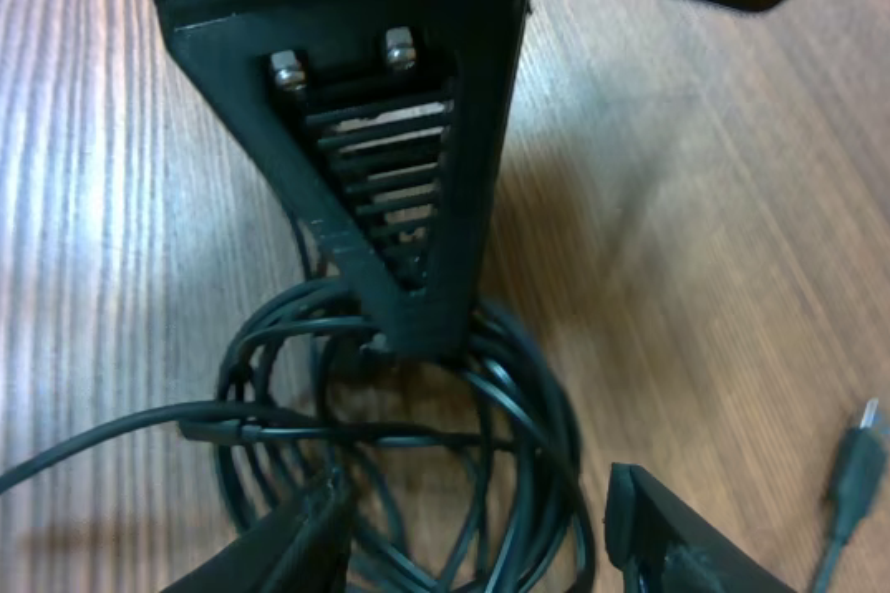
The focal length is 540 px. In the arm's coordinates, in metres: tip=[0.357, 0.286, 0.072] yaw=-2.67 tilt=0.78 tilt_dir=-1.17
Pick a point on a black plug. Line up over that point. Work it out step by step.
Black plug: at (860, 454)
Where the gripper would land: (471, 489)
Gap right in the image ≈ 0.130 m
Gap up in the image ≈ 0.011 m
Image right, in the arm's axes = (cos(yaw), sin(yaw)) = (cos(-2.67), sin(-2.67)) = (-0.891, -0.454)
Image up, in the arm's axes = (-sin(yaw), cos(yaw)) = (0.454, -0.891)
Move = gap right * image right + gap up * image up = 0.130 * (-0.891, -0.454) + 0.011 * (0.454, -0.891) = (-0.111, -0.069) m
New position = tip + move = (0.357, 0.286) + (-0.111, -0.069) = (0.246, 0.217) m
Distance to move = sqrt((-0.111)^2 + (-0.069)^2) = 0.131 m
Lined up to begin with (within 0.02 m)? 0.131 >= 0.02, so no
